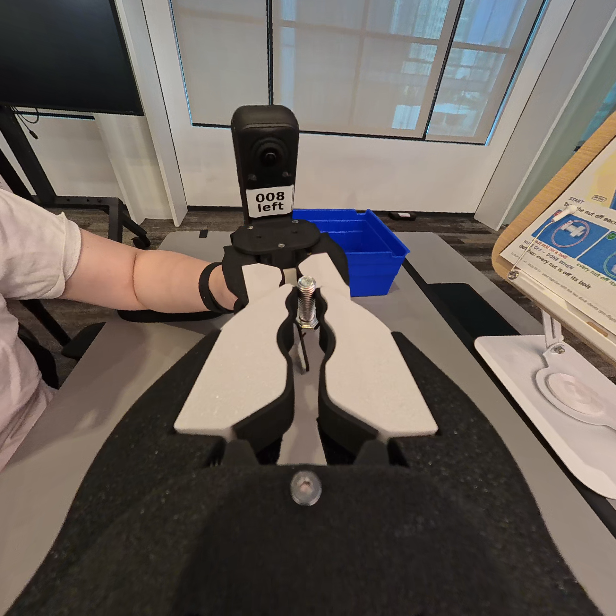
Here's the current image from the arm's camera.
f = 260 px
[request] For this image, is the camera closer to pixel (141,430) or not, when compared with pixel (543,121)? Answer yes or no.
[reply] yes
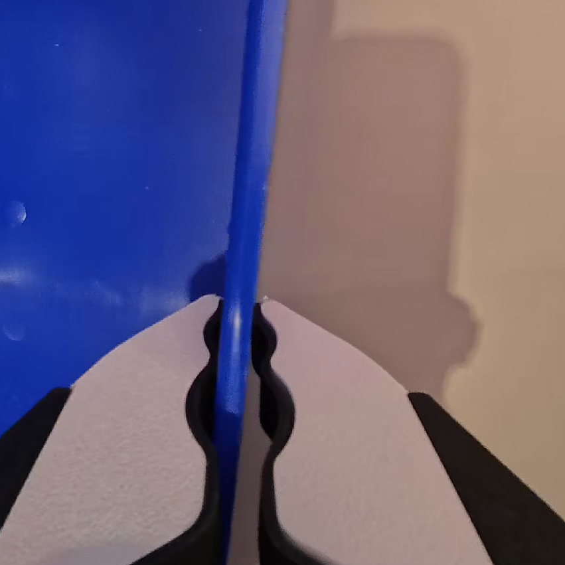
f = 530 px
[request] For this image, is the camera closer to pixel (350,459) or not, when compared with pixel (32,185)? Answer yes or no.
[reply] yes
